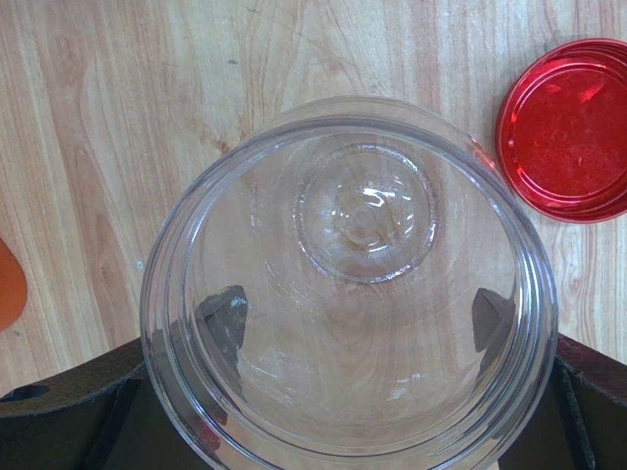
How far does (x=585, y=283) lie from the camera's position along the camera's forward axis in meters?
0.19

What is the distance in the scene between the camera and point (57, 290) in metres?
0.22

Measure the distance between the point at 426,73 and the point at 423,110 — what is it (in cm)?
1.4

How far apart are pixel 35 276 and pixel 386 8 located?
0.18 metres

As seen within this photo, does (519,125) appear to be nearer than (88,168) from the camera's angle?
Yes

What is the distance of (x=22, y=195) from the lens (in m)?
0.21

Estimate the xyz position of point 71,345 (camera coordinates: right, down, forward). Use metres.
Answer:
(-0.104, 0.048, 0.226)

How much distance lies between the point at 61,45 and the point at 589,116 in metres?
0.20

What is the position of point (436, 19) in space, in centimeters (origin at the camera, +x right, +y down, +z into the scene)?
(4.6, -8.0, 18.2)

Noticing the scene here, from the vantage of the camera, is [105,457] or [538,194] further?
[538,194]

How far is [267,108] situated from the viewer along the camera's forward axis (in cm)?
19.6

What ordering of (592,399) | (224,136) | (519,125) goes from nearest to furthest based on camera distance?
(592,399)
(519,125)
(224,136)

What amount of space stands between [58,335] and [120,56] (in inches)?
4.73

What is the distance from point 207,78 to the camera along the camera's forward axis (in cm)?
19.7

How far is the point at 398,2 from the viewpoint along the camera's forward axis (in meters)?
0.18

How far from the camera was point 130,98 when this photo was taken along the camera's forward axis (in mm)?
202

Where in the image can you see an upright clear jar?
[348, 306]

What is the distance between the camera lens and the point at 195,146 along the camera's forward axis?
0.663 ft
